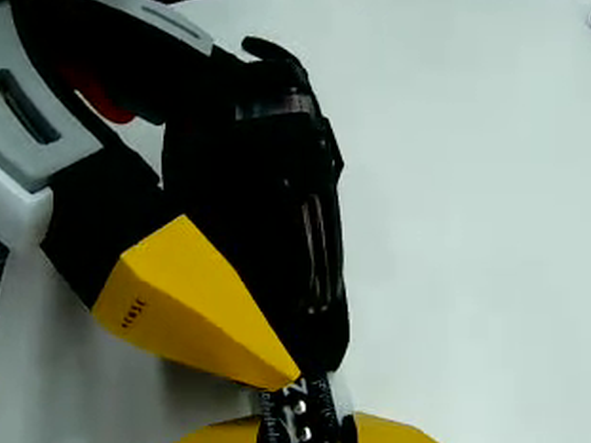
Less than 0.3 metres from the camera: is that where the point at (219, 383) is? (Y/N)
Y
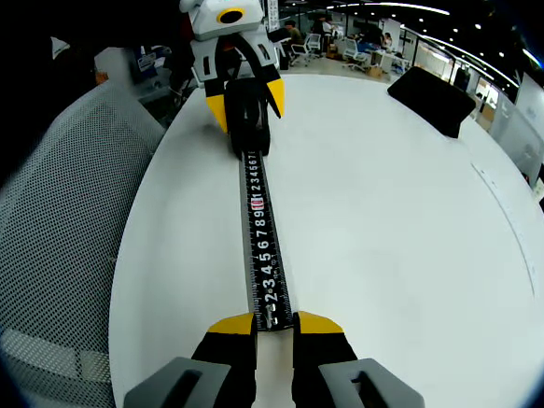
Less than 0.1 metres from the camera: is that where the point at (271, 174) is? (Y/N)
N
